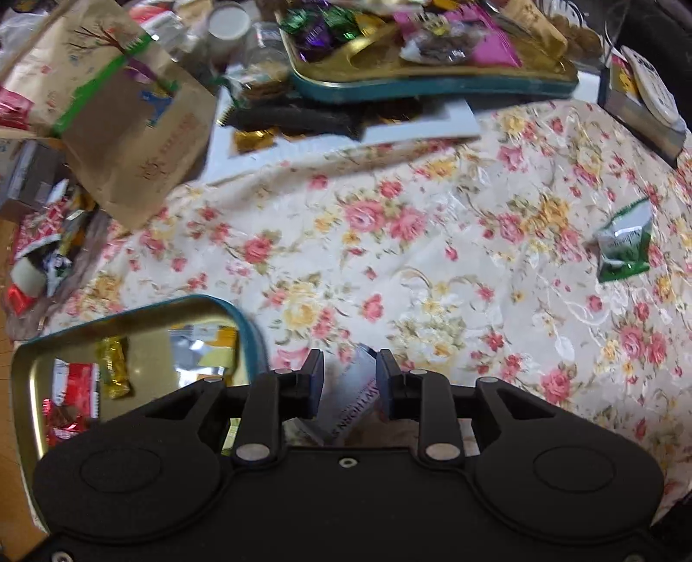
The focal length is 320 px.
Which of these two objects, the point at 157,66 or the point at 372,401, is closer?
the point at 372,401

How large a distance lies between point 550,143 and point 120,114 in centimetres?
36.5

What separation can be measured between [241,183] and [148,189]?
0.316ft

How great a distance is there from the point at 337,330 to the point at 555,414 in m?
0.149

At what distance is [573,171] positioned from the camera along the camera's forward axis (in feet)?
0.710

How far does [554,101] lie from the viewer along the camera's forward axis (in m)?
0.221

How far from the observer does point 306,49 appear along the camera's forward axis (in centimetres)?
20.6

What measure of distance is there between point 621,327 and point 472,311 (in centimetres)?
12.5

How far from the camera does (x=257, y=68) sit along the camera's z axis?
0.238 m

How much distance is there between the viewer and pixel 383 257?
21.5 centimetres

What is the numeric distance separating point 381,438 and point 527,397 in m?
0.117

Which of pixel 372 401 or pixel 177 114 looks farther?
pixel 177 114

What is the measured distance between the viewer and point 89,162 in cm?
19.0

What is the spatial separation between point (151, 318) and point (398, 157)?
221 mm

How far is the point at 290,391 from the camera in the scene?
101 mm

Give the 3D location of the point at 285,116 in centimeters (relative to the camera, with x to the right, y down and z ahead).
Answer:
(-5.3, -13.8, 24.0)

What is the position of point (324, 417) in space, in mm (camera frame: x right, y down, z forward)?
(-15, 82, 183)

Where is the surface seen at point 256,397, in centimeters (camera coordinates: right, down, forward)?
(-2.6, 3.2, 8.4)

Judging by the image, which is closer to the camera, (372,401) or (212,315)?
(372,401)

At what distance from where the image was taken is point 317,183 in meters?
0.239

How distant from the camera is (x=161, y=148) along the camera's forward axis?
8.84 inches
